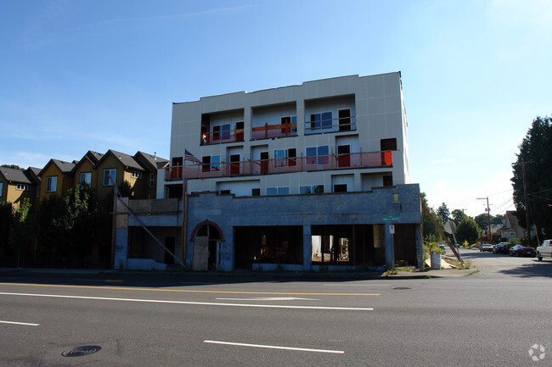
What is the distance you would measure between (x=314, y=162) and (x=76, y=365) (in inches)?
890

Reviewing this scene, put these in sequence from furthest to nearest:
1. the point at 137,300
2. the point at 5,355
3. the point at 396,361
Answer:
1. the point at 137,300
2. the point at 5,355
3. the point at 396,361

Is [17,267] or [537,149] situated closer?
[17,267]

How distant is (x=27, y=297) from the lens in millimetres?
12312

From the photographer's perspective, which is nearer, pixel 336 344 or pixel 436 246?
pixel 336 344

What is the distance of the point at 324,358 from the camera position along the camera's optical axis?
5344 mm

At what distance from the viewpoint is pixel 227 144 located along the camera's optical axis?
99.6 ft

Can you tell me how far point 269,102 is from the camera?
29.5 m

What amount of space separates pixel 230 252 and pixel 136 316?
1532cm

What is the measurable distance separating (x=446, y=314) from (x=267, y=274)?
13.5 meters

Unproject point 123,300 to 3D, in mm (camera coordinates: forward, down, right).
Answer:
(11211, 3698, -4810)

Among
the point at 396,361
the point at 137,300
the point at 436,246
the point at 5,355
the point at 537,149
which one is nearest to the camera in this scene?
the point at 396,361

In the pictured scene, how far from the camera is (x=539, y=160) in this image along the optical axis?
49.6 metres

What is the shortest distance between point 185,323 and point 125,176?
28.7 metres

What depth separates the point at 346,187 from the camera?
1033 inches

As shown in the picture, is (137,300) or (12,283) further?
(12,283)

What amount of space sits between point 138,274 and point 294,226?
1145cm

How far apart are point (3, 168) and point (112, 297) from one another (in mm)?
36484

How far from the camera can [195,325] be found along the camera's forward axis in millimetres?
7602

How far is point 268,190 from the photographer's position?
89.9 feet

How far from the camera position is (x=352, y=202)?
72.2 feet

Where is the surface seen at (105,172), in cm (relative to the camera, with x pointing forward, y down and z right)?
(3403, -106, -1631)

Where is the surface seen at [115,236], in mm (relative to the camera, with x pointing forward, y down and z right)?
(26969, 4061, -12150)
